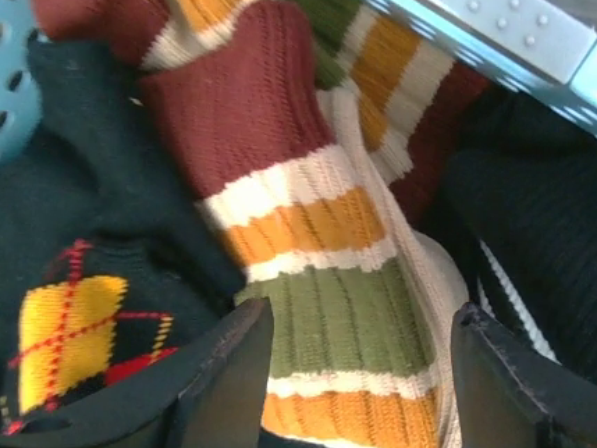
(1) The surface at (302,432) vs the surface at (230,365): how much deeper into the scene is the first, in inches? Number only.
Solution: 3.1
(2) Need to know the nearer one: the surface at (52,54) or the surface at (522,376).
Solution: surface at (522,376)
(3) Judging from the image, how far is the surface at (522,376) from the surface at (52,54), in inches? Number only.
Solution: 5.3
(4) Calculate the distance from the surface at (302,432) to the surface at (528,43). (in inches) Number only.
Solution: 5.0
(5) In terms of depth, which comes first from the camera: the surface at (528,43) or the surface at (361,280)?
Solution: surface at (528,43)
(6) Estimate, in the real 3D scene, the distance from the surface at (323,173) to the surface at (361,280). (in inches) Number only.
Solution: 1.2
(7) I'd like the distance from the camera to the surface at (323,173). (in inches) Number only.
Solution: 5.6
